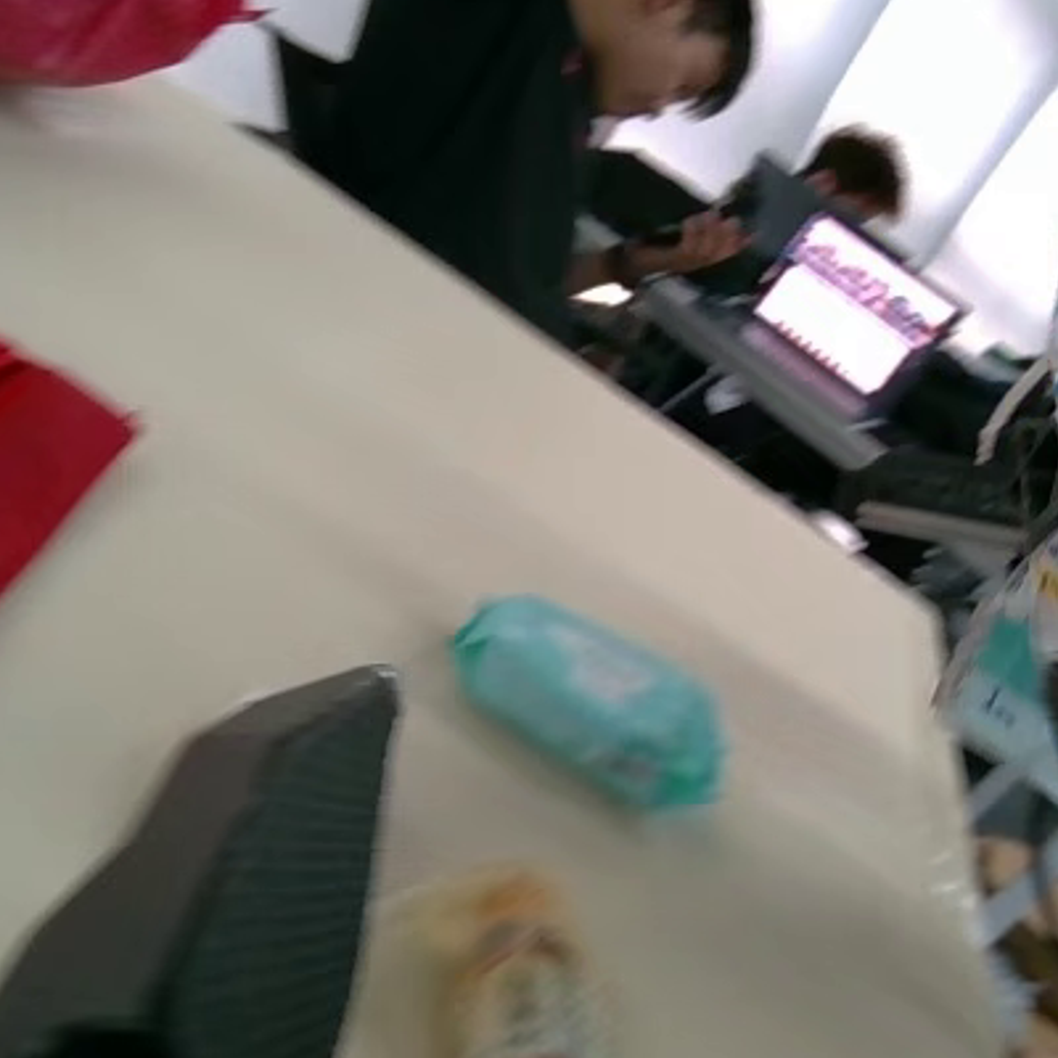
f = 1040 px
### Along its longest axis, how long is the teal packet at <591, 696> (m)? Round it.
0.09 m

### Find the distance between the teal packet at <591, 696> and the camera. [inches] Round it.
12 in

